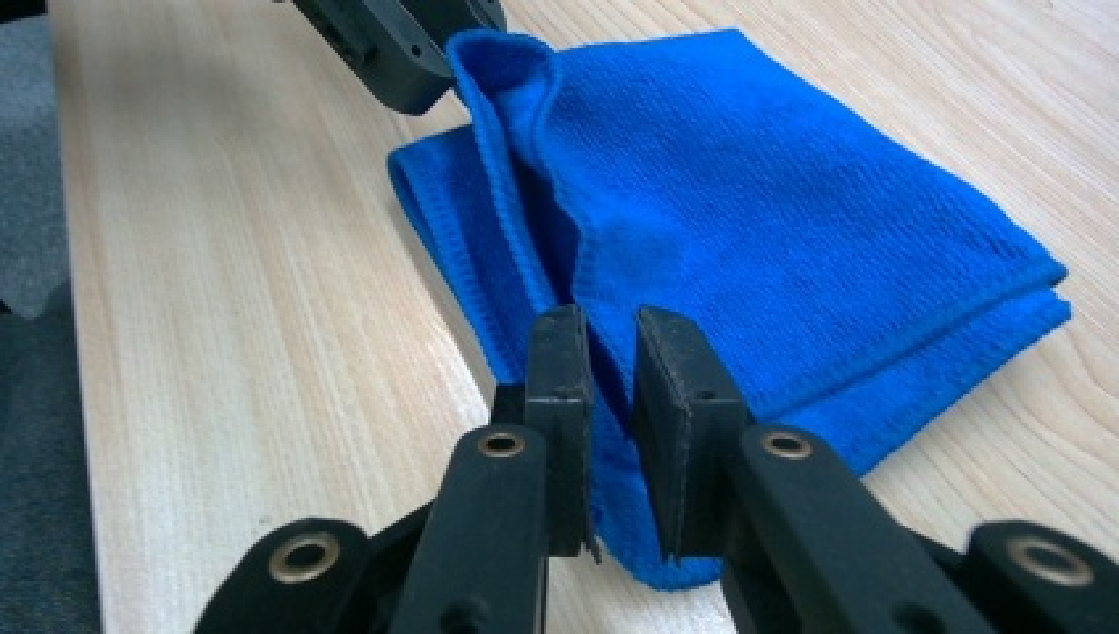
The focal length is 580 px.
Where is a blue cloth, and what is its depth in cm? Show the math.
Position in the image: (658, 178)
Edges: (584, 48), (874, 464)
Size in pixels = √((874 − 584)² + (464 − 48)²) = 507 px
Physical size ≈ 14.4 cm
Depth = focal length × physical size / size in pixels = 580 × 14.4 / 507 = 16.5 cm
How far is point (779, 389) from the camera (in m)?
0.146
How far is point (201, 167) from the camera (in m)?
0.203
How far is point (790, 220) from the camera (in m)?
0.167
